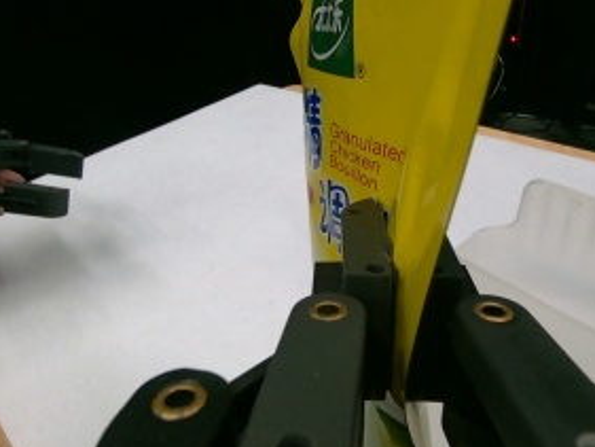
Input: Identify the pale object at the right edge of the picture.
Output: It is a white, translucent tray or container with raised edges.
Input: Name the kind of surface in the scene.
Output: A white tabletop
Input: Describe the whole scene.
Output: A dark gripper holds a yellow packet of granulated chicken bouillon upright over a white table. A pale tray sits to the right, and the tips of another dark gripper show at the left edge. The background is mostly black.
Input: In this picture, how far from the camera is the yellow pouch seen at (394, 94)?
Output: 8.6 centimeters
